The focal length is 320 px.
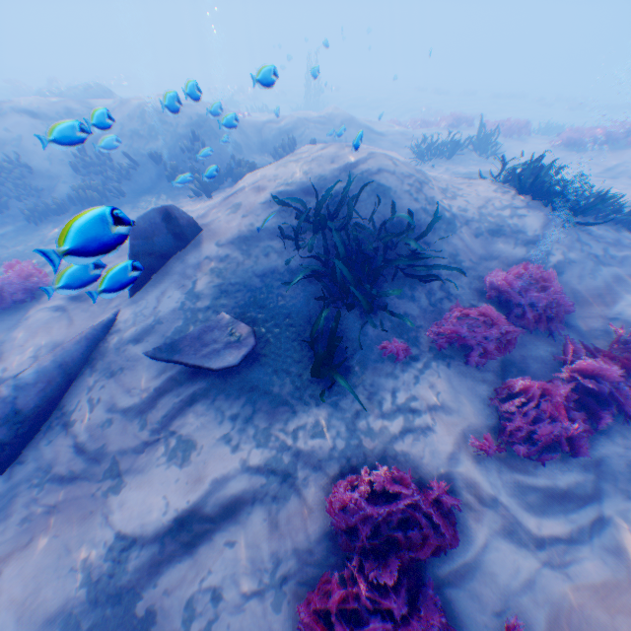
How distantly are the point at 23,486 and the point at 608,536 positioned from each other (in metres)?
7.07

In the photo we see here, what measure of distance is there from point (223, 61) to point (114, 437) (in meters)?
93.2

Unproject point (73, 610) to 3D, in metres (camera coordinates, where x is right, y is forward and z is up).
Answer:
(-2.57, 3.35, -3.13)

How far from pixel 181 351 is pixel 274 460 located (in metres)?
2.11

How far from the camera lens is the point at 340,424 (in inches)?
161

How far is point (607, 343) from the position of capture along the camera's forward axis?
4863mm

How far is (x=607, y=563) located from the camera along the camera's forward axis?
3.25m

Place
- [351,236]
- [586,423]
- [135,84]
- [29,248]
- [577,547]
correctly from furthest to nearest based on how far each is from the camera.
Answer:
1. [135,84]
2. [29,248]
3. [351,236]
4. [586,423]
5. [577,547]

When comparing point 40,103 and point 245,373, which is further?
point 40,103

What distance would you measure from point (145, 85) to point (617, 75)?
95.6 m

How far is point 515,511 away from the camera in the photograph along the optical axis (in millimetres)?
3549

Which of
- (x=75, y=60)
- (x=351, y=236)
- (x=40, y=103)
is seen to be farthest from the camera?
(x=75, y=60)

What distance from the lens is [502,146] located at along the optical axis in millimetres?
15148

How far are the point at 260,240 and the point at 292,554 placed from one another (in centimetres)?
476

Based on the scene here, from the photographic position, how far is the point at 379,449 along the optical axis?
12.8 ft

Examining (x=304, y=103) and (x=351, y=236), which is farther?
(x=304, y=103)

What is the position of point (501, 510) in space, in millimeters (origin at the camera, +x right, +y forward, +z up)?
(2087, 3543, -2187)

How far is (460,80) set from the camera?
52.9 meters

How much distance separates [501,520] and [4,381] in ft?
25.0

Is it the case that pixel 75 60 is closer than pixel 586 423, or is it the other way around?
pixel 586 423

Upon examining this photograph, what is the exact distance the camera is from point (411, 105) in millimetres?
34125

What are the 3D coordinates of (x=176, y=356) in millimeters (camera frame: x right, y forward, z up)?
(-2048, 4664, -605)

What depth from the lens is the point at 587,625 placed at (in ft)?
9.78
